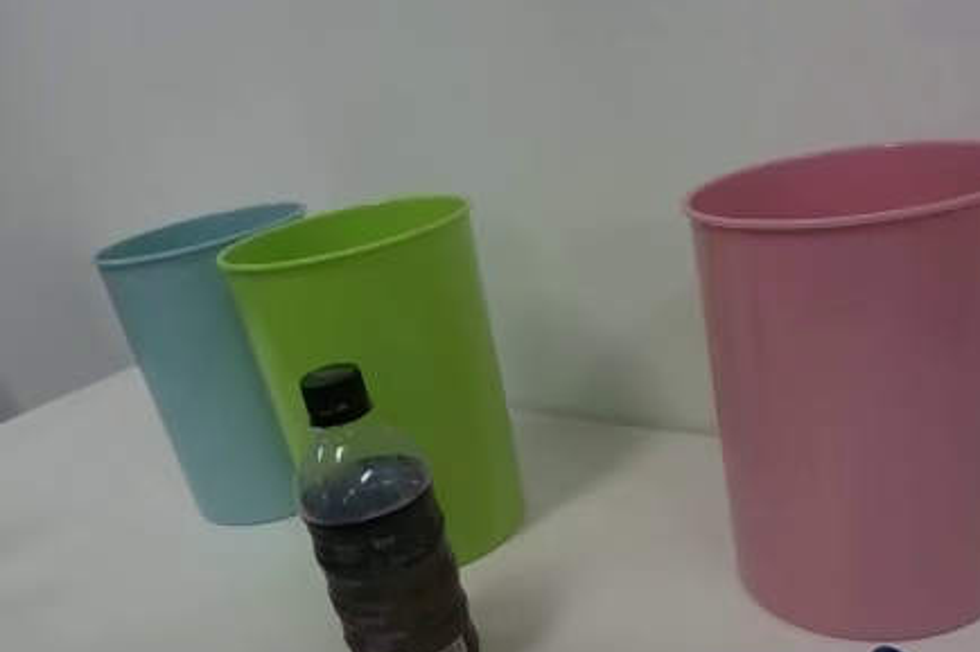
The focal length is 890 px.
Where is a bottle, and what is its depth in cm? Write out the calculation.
Pixel: (373, 520)
Edge pixels: (317, 555), (441, 514)
Size in the image = √((441 - 317)² + (555 - 514)²) = 131 px
Physical size ≈ 6.4 cm
Depth = focal length × physical size / size in the image = 890 × 6.4 / 131 = 43.5 cm
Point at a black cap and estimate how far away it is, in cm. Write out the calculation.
Pixel: (337, 393)
Edge pixels: (305, 404), (365, 384)
Size in the image = √((365 - 305)² + (404 - 384)²) = 63 px
Physical size ≈ 2.9 cm
Depth = focal length × physical size / size in the image = 890 × 2.9 / 63 = 41.0 cm
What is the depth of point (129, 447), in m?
0.919
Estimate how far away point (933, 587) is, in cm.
43.3
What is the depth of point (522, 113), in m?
0.668
